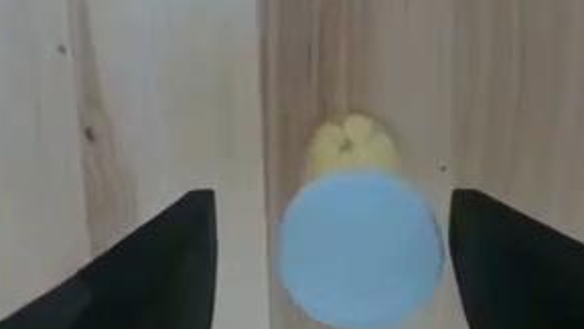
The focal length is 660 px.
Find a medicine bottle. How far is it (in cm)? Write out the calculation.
Pixel: (357, 250)
Edge pixels: (293, 201), (443, 256)
Size in the image = sqrt((443 - 293)**2 + (256 - 201)**2) = 160 px
Physical size ~ 2.6 cm
Depth = focal length * physical size / size in the image = 660 * 2.6 / 160 = 10.7 cm
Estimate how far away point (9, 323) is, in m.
0.064
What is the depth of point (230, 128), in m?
0.168
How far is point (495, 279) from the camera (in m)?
0.088
